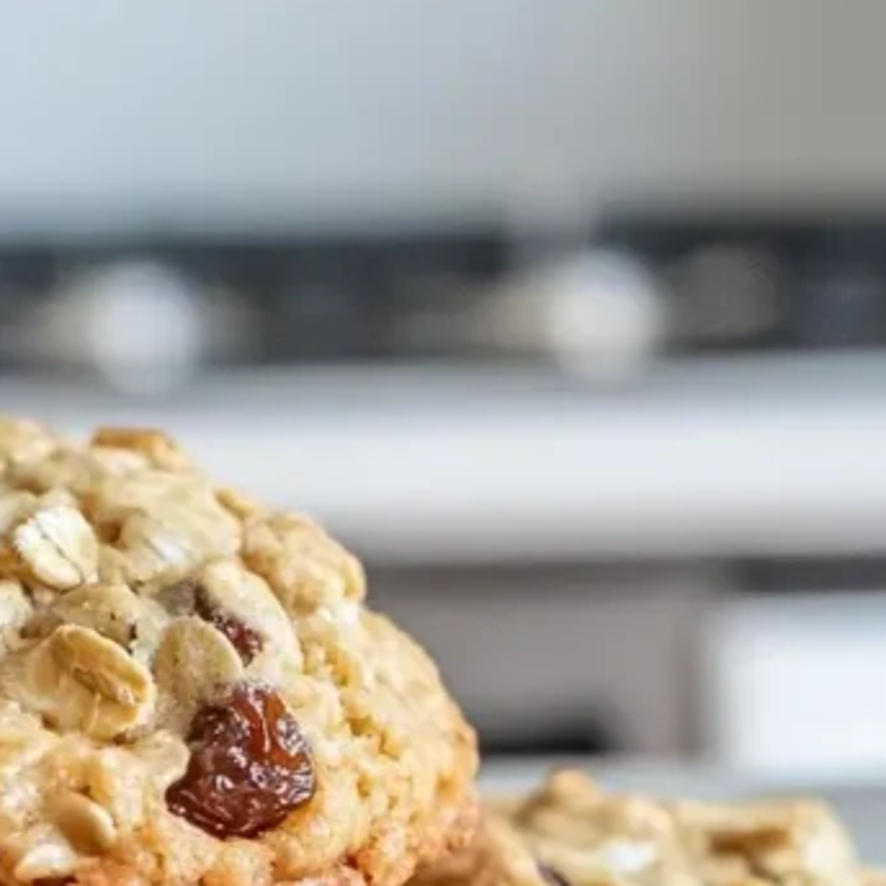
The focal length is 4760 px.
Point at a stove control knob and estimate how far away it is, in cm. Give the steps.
Pixel: (135, 328)
Edge pixels: (39, 325), (235, 330)
Span in the image = sqrt((235 - 39)^2 + (330 - 325)^2) = 196 px
Physical span ≈ 4.8 cm
Distance = focal length * physical span / span in the image = 4760 * 4.8 / 196 = 116.6 cm
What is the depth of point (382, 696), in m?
0.624
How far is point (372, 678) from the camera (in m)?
0.625
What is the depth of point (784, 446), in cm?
108.7
